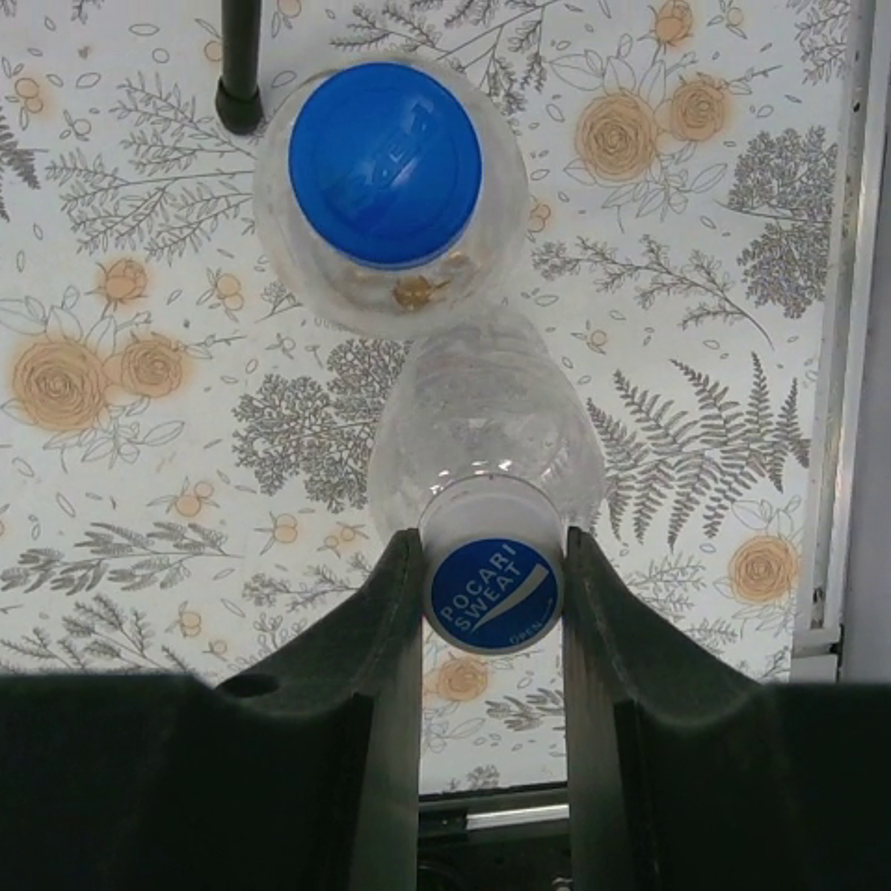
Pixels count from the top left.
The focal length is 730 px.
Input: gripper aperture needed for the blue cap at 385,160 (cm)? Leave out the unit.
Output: 2.9
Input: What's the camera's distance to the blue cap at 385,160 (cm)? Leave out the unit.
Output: 10.9
